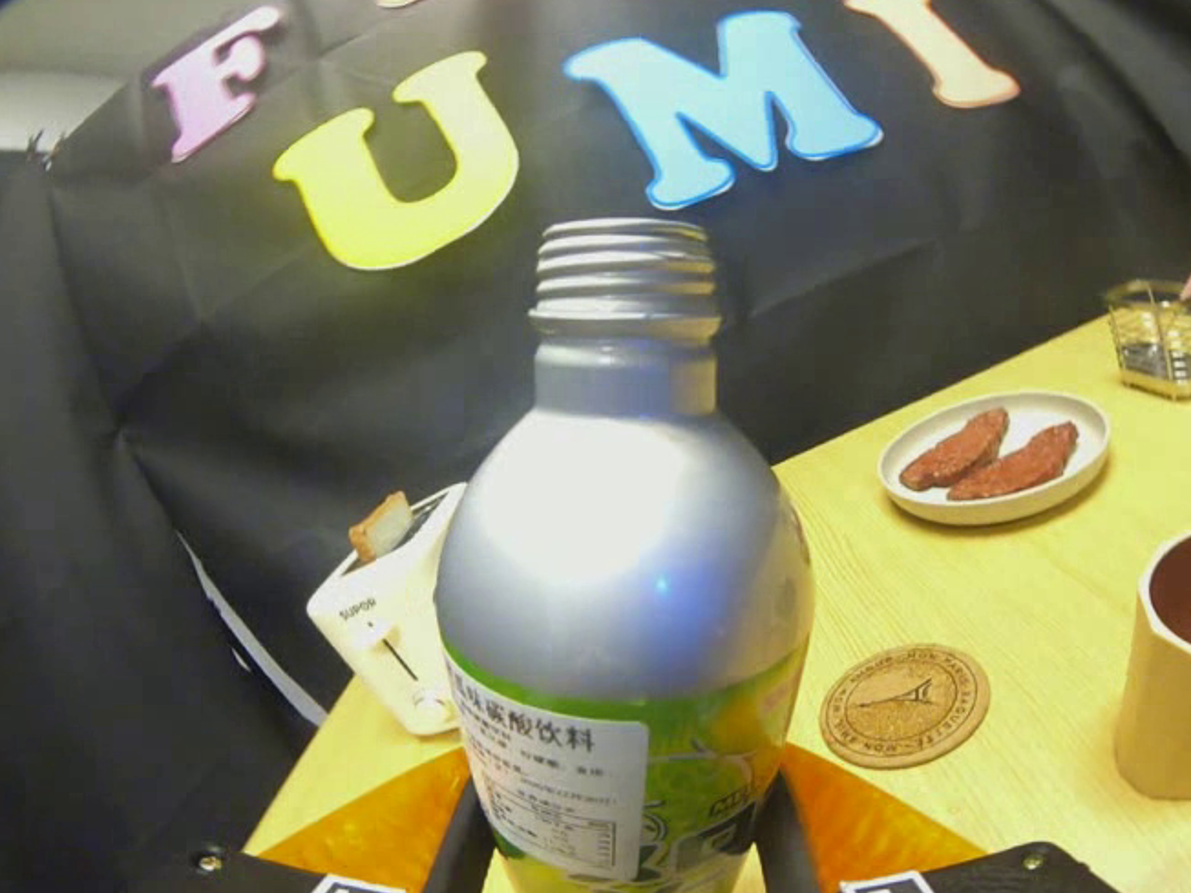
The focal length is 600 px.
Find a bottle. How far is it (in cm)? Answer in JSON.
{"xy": [621, 598], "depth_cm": 7.5}
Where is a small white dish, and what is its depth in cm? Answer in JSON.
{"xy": [1036, 406], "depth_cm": 46.8}
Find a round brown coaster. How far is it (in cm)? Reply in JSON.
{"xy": [906, 702], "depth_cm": 26.5}
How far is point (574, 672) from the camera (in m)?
0.08
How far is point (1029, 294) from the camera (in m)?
0.60
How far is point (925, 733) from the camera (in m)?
0.24
